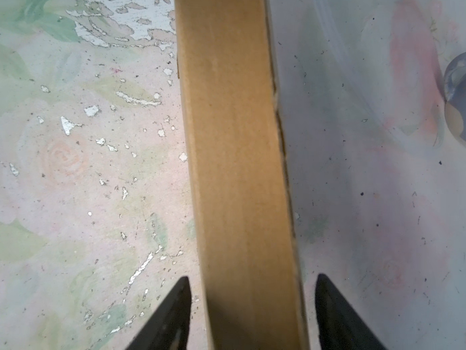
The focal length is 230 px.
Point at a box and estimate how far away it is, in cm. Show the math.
Location: (236, 122)
Edges: (188, 158), (283, 147)
Size in pixels = √((283 − 188)² + (158 − 147)²) = 96 px
Physical size ≈ 3.8 cm
Depth = focal length × physical size ÷ size in pixels = 230 × 3.8 ÷ 96 = 9.1 cm
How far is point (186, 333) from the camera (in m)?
0.09
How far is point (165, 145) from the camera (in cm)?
22.5
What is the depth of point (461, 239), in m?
0.30
